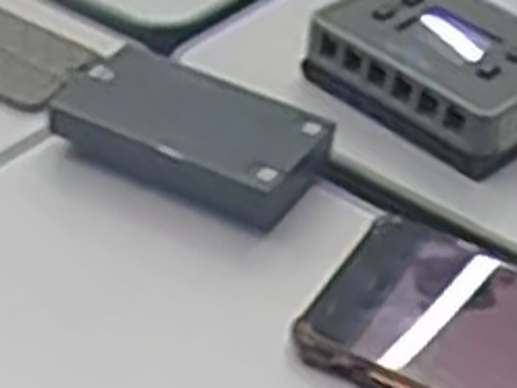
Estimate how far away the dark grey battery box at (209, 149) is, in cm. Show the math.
Opposite edges: (67, 79), (313, 183)
Physical size ≈ 10.6 cm
Size in pixels = √((313 - 67)² + (183 - 79)²) = 267 px
Focal length ≈ 1350 px
Depth = focal length · physical size / size in pixels = 1350 · 10.6 / 267 = 53.6 cm
